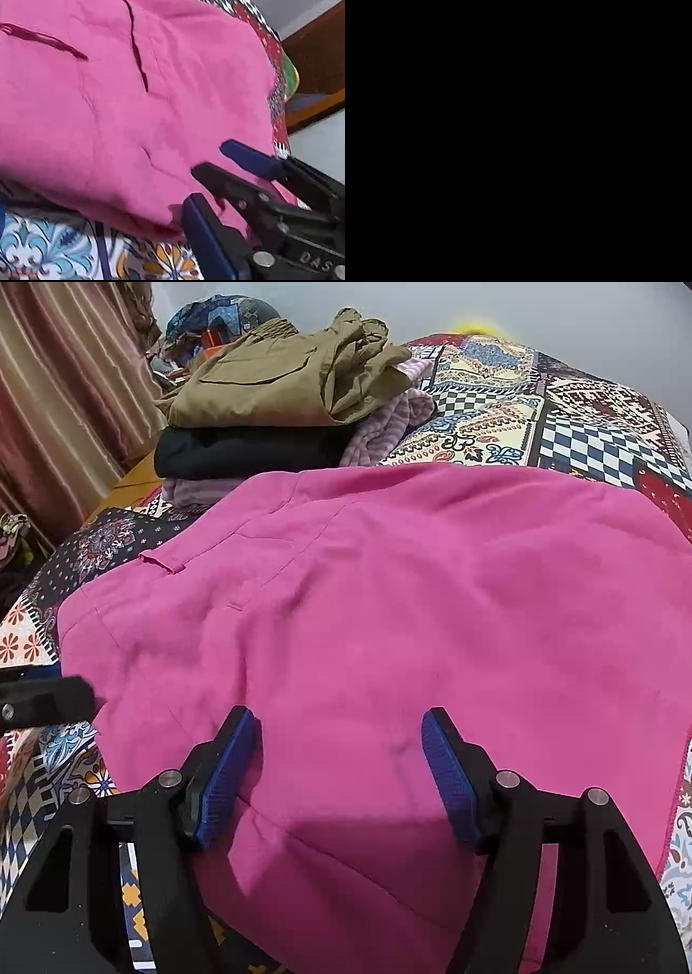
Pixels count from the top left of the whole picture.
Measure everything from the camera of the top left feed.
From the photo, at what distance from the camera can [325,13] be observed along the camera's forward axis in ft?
6.622

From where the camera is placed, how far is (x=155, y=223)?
0.130 meters

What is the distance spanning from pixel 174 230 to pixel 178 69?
0.127 meters

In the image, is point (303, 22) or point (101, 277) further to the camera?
point (303, 22)

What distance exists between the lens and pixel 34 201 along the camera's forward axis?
120mm

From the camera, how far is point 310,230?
154 mm

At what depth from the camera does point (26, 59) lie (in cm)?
11.9

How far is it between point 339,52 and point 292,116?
878 millimetres

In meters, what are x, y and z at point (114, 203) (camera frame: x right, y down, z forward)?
(-0.023, 0.026, 0.118)

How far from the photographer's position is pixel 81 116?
124mm

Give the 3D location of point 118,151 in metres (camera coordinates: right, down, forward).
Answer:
(-0.024, 0.005, 0.131)

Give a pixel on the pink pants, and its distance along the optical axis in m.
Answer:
(122,94), 0.163 m

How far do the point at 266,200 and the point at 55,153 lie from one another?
120mm

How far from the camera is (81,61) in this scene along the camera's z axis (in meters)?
0.149

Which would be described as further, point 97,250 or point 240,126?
point 240,126

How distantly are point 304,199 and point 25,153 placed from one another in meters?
0.207

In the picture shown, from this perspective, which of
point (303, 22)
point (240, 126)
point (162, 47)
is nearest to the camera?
point (162, 47)

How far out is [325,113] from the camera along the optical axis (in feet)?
4.468
